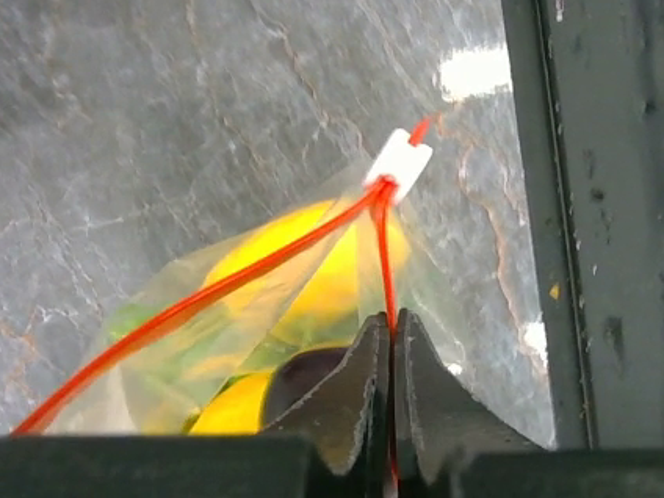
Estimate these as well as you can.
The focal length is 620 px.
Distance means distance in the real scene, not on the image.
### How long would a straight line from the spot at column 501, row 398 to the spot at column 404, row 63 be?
7.3 in

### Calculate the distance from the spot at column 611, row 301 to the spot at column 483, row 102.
4.9 in

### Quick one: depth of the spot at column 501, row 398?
12.7 in

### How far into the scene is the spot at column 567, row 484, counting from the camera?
1.2 in

